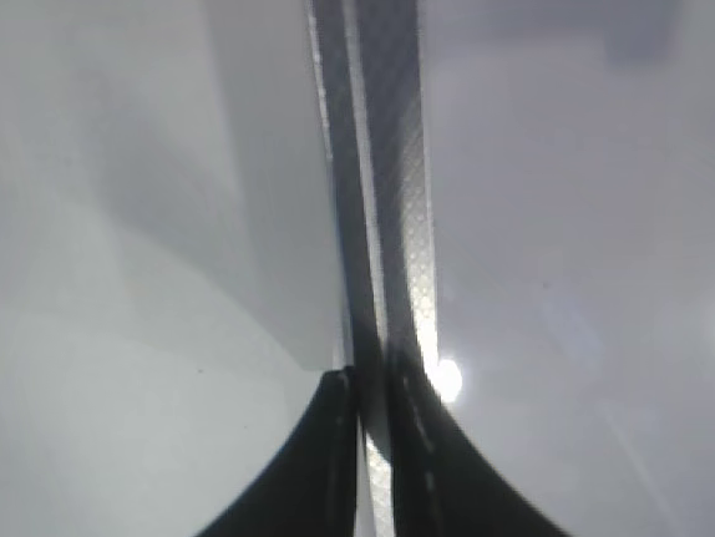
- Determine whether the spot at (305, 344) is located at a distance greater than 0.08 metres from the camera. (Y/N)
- Y
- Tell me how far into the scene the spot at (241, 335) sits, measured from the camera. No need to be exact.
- 0.14 metres
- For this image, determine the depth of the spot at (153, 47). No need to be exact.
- 0.11 metres
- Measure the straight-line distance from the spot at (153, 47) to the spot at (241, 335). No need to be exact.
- 0.07 metres
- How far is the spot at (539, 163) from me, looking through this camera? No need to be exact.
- 0.13 metres
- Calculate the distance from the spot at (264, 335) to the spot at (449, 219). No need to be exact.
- 0.05 metres
